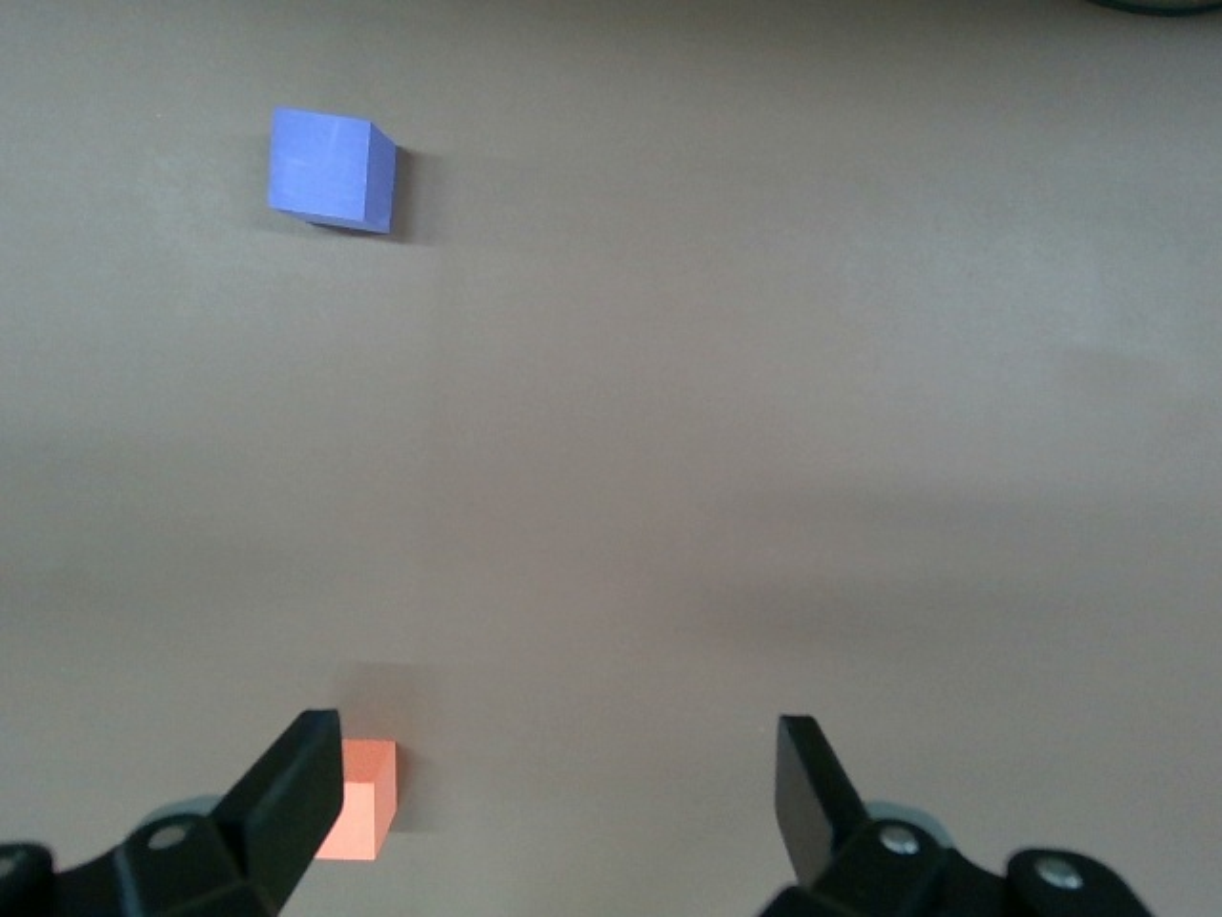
Operator: Jaw opening for the blue block at (x=333, y=161)? Tell me briefly.
Robot: Something like 7.5 centimeters.
Operator: The blue block at (x=333, y=161) or the orange block at (x=371, y=788): which one is nearer the camera? Tell me briefly.
Robot: Looks like the blue block.
Operator: What distance separates the orange block at (x=371, y=788) from the blue block at (x=333, y=161)? Tell me briefly.
Robot: About 43.0 centimeters apart.
